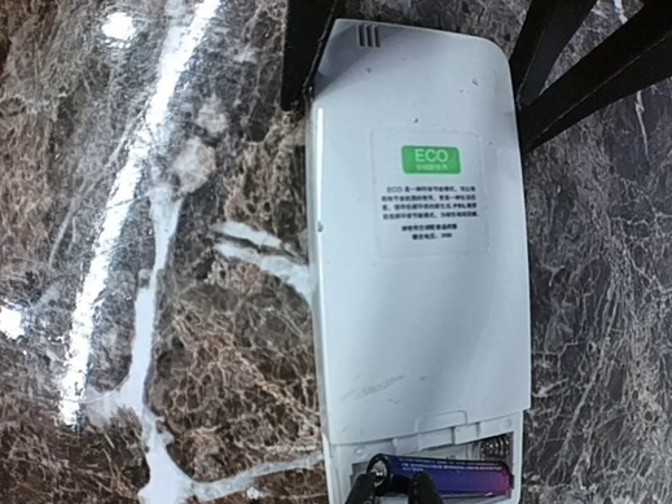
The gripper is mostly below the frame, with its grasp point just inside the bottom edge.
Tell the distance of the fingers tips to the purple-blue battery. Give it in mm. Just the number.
18
